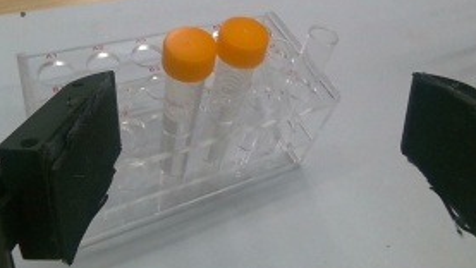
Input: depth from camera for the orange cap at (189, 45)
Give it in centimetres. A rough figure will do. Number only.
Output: 14
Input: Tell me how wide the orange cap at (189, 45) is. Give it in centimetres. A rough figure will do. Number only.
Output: 2
